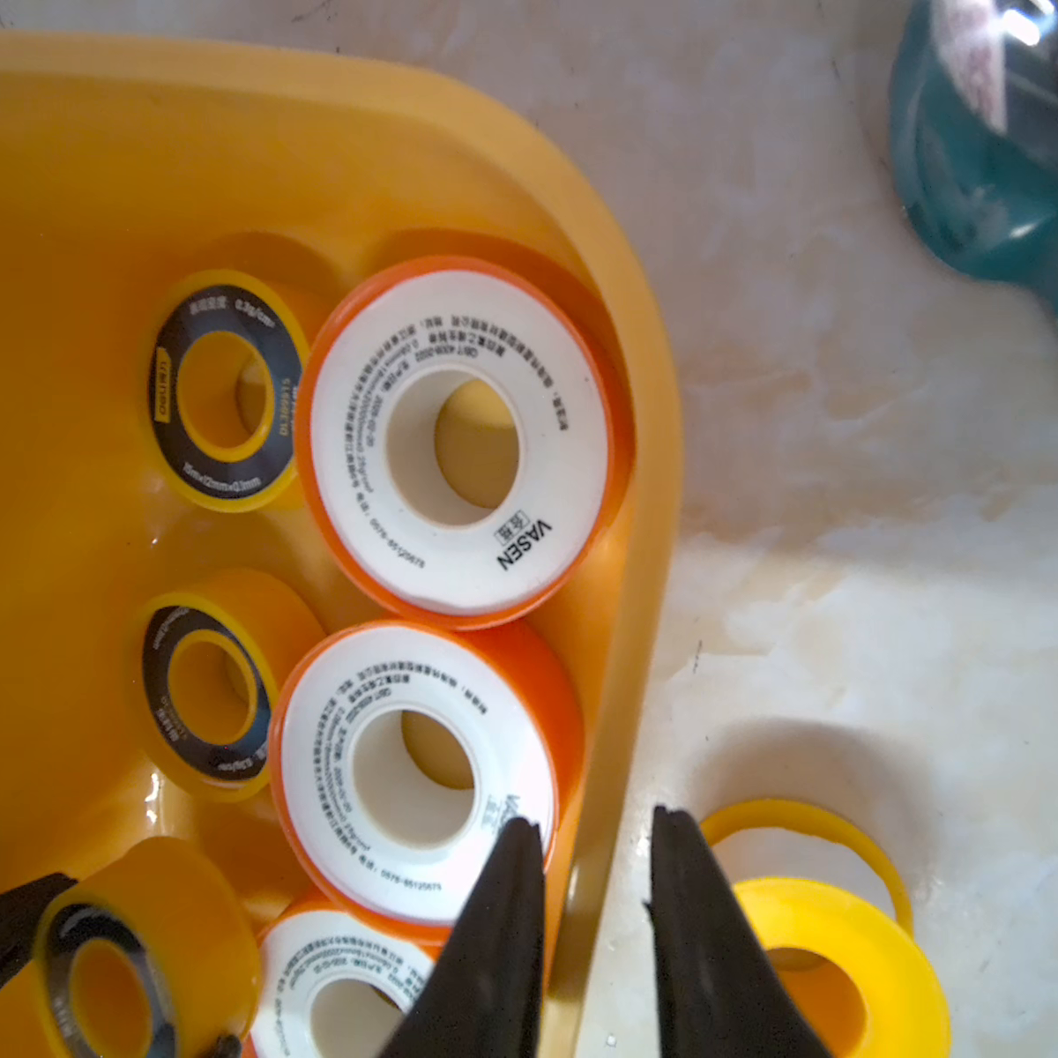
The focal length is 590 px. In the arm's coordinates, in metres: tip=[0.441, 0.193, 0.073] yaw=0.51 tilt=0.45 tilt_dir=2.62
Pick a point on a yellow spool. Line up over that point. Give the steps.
Yellow spool: at (149, 972)
Where the gripper would land: (602, 850)
Offset right in the image ≈ -0.110 m
Offset up in the image ≈ -0.053 m
Image right, in the arm's axes = (cos(yaw), sin(yaw)) = (cos(0.51), sin(0.51)) = (0.873, 0.488)
Image up, in the arm's axes = (-sin(yaw), cos(yaw)) = (-0.488, 0.873)
Move = offset right · image right + offset up · image up = -0.110 · (0.873, 0.488) + (-0.053) · (-0.488, 0.873) = (-0.070, -0.100) m
Target = tip + move = (0.441, 0.193) + (-0.070, -0.100) = (0.371, 0.093) m
Distance to move = √((-0.070)² + (-0.100)²) = 0.122 m
Lined up already (within 0.02 m)? 0.122 ≥ 0.02, so no
